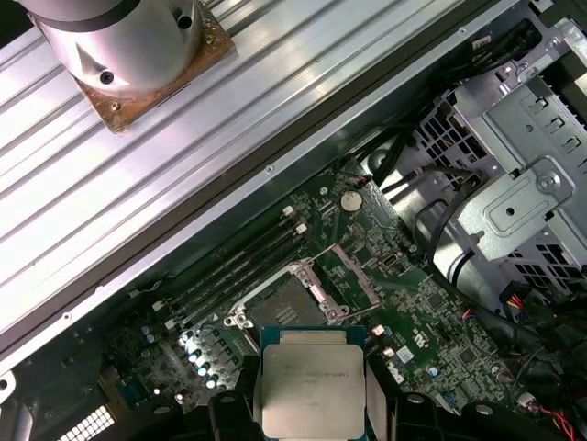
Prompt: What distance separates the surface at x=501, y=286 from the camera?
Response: 35.5 centimetres.

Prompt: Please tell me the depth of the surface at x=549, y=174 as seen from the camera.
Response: 26.7 centimetres.

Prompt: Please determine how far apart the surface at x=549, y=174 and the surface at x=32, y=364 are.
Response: 37.7 centimetres.

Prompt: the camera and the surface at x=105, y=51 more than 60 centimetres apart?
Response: No.

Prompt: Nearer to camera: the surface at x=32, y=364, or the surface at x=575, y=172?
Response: The surface at x=32, y=364.

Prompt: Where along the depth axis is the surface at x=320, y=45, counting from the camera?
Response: 38.7 centimetres.

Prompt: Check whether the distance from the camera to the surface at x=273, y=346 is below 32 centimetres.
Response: Yes.

